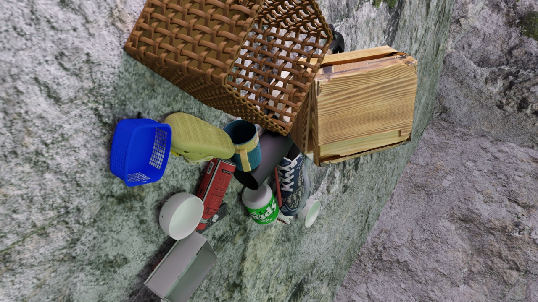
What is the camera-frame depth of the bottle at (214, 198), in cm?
92.4
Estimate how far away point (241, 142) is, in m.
0.90
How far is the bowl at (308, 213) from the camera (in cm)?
151.9
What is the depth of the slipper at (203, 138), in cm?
80.7
